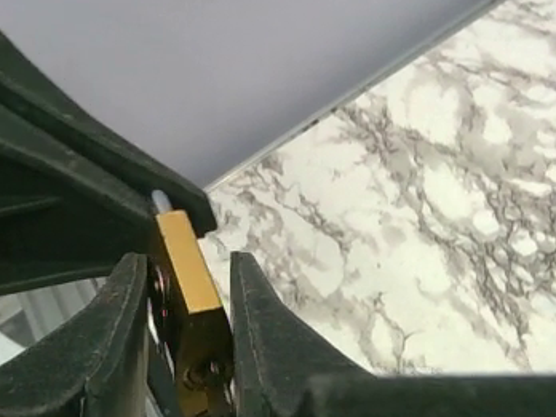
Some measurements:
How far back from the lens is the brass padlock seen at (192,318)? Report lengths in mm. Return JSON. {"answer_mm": 117}
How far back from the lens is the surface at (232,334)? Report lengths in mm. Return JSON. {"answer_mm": 119}
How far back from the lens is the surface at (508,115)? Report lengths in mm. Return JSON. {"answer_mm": 732}
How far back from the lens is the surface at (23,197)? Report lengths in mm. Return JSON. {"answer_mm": 152}
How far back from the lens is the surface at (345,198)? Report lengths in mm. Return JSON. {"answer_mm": 722}
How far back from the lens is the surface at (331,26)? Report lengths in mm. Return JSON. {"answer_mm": 797}
